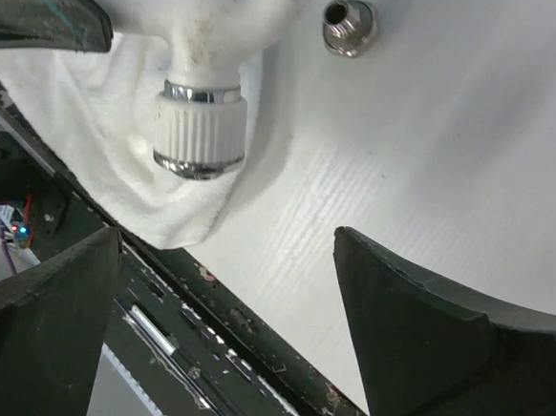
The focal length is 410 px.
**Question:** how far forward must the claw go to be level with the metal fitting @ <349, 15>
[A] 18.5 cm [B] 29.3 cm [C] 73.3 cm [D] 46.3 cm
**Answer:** [A]

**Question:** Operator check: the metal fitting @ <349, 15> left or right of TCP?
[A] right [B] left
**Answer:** [A]

